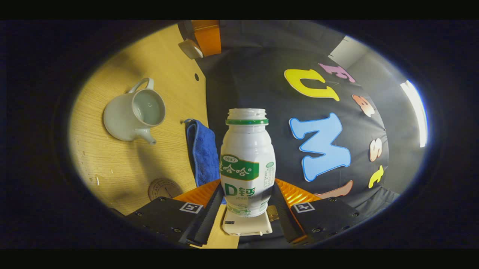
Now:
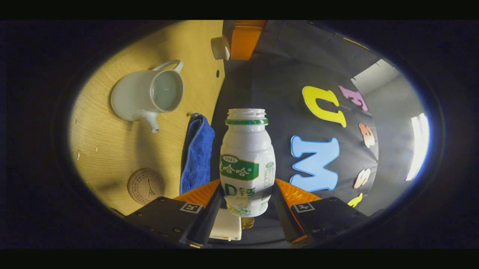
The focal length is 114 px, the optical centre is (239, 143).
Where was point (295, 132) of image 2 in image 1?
[291, 115]
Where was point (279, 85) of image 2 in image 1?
[261, 73]
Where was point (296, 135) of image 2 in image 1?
[293, 117]
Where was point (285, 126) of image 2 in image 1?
[279, 110]
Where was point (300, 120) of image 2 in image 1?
[292, 102]
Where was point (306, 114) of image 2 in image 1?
[295, 95]
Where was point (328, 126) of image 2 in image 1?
[322, 103]
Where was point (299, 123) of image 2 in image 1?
[292, 105]
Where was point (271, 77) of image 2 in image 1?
[251, 67]
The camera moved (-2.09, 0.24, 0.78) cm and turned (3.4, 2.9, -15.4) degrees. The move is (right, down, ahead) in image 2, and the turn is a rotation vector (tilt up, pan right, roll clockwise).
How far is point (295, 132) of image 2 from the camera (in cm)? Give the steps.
Match in image 1: (291, 115)
Lens distortion: too large to triangulate
Estimated depth: about 44.5 cm
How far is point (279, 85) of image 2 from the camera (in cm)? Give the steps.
Match in image 1: (261, 73)
Lens distortion: too large to triangulate
Estimated depth: about 47.4 cm
